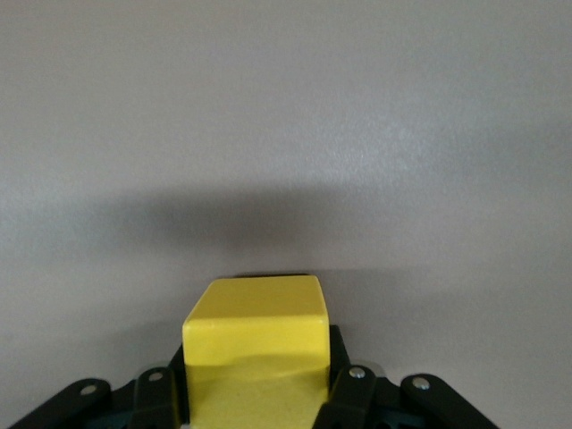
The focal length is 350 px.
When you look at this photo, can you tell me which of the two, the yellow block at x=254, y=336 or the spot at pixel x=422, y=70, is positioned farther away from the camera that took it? I'd go with the spot at pixel x=422, y=70.
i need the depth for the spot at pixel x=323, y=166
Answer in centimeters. Somewhere near 16.1 centimeters.
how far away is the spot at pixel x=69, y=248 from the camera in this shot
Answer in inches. Roughly 6.6 inches from the viewpoint.
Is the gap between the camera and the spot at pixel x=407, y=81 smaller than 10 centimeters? No.
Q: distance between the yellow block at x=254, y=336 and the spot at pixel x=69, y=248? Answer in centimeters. It comes to 11.1 centimeters.
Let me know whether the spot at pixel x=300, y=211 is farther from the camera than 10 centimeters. Yes.
